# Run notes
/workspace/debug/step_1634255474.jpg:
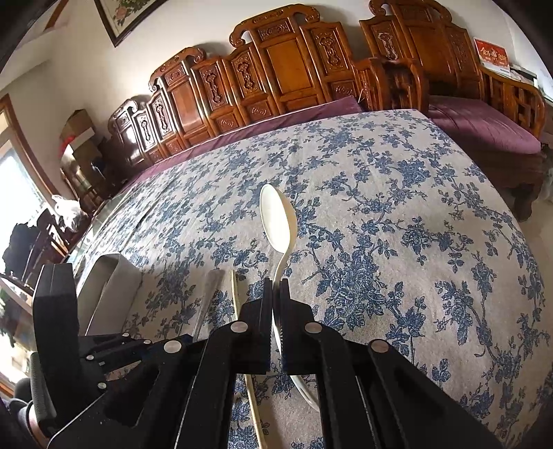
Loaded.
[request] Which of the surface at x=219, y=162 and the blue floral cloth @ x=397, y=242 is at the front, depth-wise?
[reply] Pretty sure it's the blue floral cloth @ x=397, y=242.
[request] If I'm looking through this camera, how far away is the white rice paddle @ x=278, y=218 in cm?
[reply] Maybe 16.6cm.
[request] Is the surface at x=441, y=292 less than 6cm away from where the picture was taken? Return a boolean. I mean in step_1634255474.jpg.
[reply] False
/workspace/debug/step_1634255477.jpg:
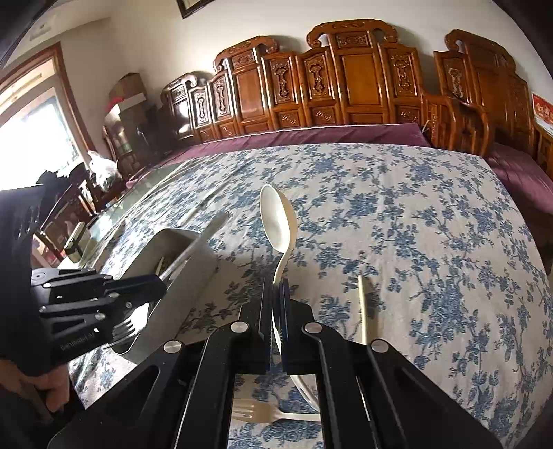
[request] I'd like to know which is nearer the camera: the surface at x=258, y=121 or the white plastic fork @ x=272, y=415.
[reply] The nearer one is the white plastic fork @ x=272, y=415.
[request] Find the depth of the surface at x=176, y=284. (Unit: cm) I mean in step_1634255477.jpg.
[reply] It's 23.7cm away.
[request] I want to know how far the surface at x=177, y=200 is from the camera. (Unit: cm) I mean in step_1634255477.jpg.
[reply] Its depth is about 53.8cm.
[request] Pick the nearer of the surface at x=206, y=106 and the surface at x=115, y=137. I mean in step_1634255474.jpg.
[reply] The surface at x=206, y=106, it seems.
